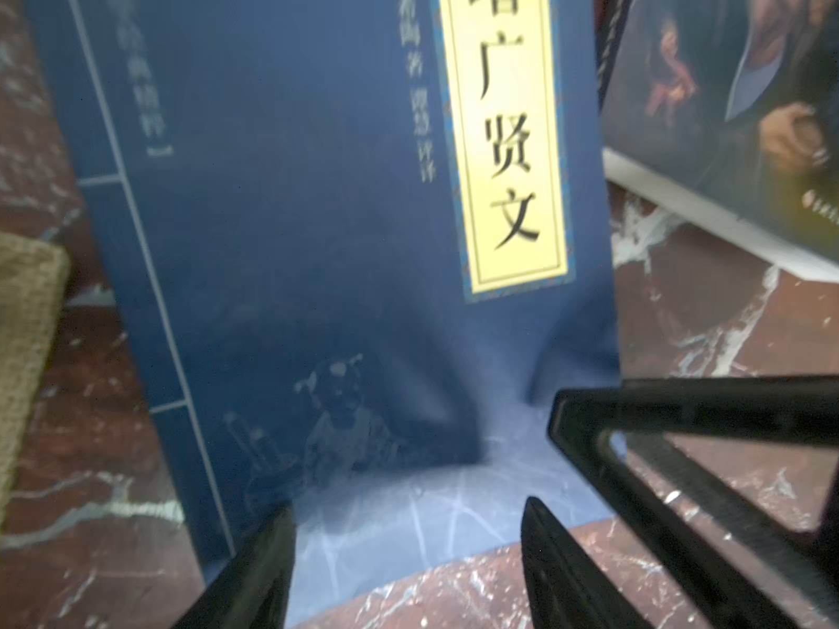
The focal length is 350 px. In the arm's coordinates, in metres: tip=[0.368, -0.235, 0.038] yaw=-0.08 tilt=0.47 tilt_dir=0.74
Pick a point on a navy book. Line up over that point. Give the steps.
Navy book: pixel (287, 245)
Where the gripper would land: (399, 494)
Gap right in the image ≈ -0.028 m
Gap up in the image ≈ 0.067 m
Image right, in the arm's axes = (cos(yaw), sin(yaw)) = (cos(-0.08), sin(-0.08)) = (0.997, -0.080)
Image up, in the arm's axes = (-sin(yaw), cos(yaw)) = (0.080, 0.997)
Move = gap right * image right + gap up * image up = -0.028 * (0.997, -0.080) + 0.067 * (0.080, 0.997) = (-0.023, 0.069) m
Target = tip + move = (0.368, -0.235) + (-0.023, 0.069) = (0.345, -0.166) m
Distance to move = sqrt((-0.023)^2 + 0.069^2) = 0.073 m
Lined up before moving (within 0.02 m)? 0.073 >= 0.02, so no
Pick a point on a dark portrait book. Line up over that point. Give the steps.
Dark portrait book: pixel (777, 137)
Where the gripper would land: (399, 494)
Gap right in the image ≈ 0.136 m
Gap up in the image ≈ 0.104 m
Image right, in the arm's axes = (cos(yaw), sin(yaw)) = (cos(-0.08), sin(-0.08)) = (0.997, -0.080)
Image up, in the arm's axes = (-sin(yaw), cos(yaw)) = (0.080, 0.997)
Move = gap right * image right + gap up * image up = 0.136 * (0.997, -0.080) + 0.104 * (0.080, 0.997) = (0.144, 0.093) m
Target = tip + move = (0.368, -0.235) + (0.144, 0.093) = (0.512, -0.142) m
Distance to move = sqrt(0.144^2 + 0.093^2) = 0.171 m
Lined up before moving (within 0.02 m)? 0.171 >= 0.02, so no
